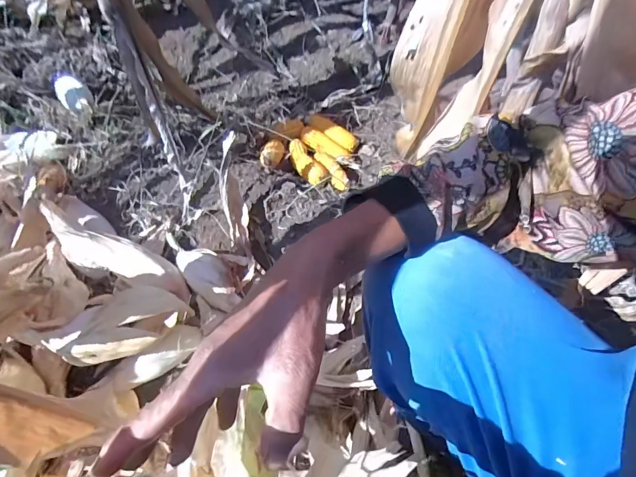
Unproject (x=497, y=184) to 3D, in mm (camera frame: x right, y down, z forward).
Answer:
(139, -42, 289)

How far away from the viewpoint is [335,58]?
101.1 centimetres

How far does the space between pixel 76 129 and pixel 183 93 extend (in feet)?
0.815

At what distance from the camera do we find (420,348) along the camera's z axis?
0.284 meters

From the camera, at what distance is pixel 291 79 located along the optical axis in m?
1.022

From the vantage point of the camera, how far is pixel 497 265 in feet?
0.950

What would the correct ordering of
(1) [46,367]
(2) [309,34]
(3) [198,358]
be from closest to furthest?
(3) [198,358] < (1) [46,367] < (2) [309,34]

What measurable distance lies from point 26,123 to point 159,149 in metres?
0.327

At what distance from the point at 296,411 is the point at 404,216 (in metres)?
0.146

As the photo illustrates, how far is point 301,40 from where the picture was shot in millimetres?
1058

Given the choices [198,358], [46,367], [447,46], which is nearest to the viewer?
[198,358]

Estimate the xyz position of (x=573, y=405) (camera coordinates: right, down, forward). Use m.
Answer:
(0.195, 0.127, 0.279)

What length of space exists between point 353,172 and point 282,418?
2.430ft

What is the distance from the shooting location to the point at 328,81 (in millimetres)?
1010

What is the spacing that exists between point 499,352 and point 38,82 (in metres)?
1.115

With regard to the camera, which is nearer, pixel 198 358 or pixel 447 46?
pixel 198 358

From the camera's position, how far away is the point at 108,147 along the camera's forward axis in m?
0.808

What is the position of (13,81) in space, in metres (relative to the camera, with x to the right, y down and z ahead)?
(-0.695, -0.359, 0.901)

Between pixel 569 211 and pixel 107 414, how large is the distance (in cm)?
39.0

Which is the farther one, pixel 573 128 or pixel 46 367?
pixel 46 367

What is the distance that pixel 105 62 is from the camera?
0.990 metres

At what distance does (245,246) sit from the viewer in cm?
67.9
